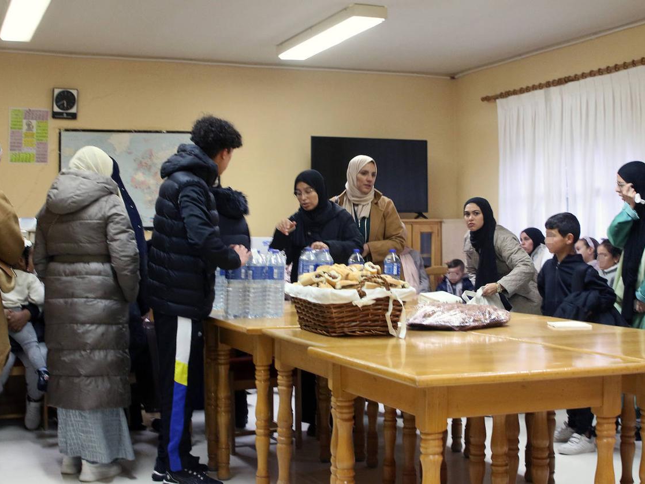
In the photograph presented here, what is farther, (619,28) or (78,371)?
(619,28)

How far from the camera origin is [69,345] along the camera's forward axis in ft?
12.1

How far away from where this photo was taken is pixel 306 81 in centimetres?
784

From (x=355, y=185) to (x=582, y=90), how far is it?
261cm

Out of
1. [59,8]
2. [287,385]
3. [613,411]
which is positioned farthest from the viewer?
[59,8]

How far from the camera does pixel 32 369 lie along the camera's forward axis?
15.5 ft

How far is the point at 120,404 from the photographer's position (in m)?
3.76

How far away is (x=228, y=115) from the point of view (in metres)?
7.61

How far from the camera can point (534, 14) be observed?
19.5 ft

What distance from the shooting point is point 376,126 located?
804 centimetres

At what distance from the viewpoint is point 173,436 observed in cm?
358

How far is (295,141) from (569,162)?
254 cm

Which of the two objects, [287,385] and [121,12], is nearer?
[287,385]

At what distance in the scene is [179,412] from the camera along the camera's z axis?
11.7 feet

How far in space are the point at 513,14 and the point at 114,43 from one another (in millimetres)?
3245

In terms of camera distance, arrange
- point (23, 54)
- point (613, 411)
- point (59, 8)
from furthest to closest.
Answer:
point (23, 54), point (59, 8), point (613, 411)

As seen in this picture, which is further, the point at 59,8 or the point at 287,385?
the point at 59,8

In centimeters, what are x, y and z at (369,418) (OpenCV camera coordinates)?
(23, 87, 403)

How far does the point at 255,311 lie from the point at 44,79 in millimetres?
4408

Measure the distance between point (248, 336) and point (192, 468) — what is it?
2.22 ft

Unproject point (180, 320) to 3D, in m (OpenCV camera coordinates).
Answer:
(-0.62, 0.34, 3.54)

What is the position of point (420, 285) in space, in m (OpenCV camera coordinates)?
(0.89, 0.39, 7.37)

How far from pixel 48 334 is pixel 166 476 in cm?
85
